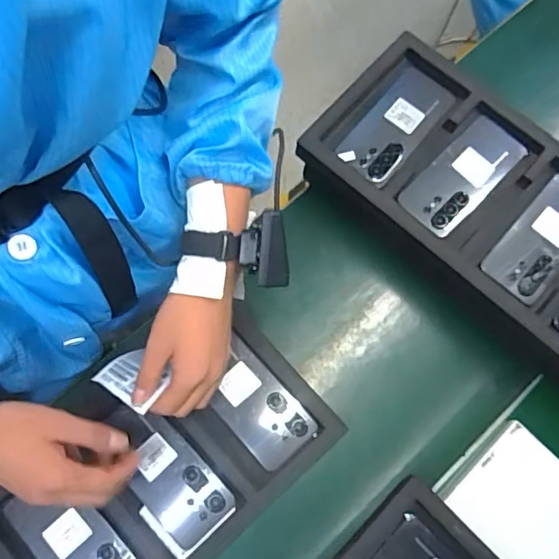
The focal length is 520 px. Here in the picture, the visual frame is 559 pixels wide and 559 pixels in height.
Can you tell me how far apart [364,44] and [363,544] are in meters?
1.891

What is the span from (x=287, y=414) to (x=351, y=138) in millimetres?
347

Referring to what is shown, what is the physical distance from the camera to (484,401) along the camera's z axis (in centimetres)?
64.8

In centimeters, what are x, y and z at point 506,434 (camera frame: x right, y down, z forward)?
(27.9, 19.2, 63.2)

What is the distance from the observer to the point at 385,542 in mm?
572

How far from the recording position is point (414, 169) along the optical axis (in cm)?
66.1

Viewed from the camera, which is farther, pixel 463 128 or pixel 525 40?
pixel 525 40

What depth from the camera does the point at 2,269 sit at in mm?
419

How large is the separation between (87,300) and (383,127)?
1.391ft

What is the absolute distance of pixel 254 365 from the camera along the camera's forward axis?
1.985 feet

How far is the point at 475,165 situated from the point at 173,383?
45.7cm

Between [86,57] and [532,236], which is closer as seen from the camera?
[86,57]

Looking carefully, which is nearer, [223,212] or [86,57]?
[86,57]

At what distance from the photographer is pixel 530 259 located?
0.628 m

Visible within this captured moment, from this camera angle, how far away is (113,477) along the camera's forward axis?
47.1 centimetres

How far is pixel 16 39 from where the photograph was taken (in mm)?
234

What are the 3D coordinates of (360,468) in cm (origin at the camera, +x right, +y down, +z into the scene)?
(9.9, 23.3, 62.5)

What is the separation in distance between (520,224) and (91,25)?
1.789 feet

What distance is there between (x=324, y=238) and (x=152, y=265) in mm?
248

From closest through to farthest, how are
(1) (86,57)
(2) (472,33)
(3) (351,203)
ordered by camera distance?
(1) (86,57) → (3) (351,203) → (2) (472,33)

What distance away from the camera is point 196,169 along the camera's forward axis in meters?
0.464

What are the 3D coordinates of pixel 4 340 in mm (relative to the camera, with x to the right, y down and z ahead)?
(-251, 57, 475)

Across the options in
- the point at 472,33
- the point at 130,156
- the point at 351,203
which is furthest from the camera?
the point at 472,33
